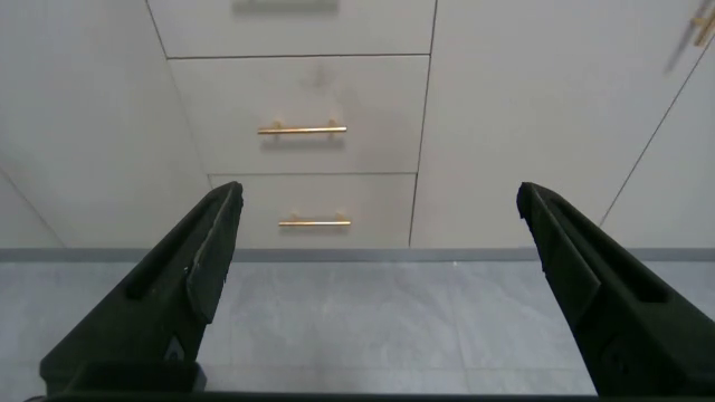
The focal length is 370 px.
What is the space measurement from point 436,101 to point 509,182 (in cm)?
24.6

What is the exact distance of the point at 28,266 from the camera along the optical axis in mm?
867

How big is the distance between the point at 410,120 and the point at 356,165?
5.26 inches

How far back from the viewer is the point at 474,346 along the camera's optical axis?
72.5cm

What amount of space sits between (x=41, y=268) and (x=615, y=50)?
4.049ft

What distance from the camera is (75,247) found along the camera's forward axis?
0.878 meters

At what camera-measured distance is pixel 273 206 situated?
0.761m

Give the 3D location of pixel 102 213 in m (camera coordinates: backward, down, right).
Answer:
(-0.789, 0.031, -0.554)

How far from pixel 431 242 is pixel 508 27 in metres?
0.481

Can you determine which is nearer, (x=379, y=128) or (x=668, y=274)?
(x=379, y=128)

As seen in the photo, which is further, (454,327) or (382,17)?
(454,327)

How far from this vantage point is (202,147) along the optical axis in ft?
2.151

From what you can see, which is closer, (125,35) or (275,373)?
(125,35)

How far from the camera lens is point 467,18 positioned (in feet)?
1.624

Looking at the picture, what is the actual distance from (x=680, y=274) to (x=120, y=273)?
4.384 ft

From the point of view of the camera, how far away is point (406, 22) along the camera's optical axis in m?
0.499

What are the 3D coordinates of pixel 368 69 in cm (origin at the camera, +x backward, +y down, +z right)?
(-54.7, -19.5, 1.8)

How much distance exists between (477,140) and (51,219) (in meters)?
0.917

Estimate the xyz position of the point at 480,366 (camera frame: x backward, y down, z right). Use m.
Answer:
(-0.697, 0.322, 0.240)

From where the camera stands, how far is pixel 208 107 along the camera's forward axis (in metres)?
0.597

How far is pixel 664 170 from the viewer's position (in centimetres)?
69.0
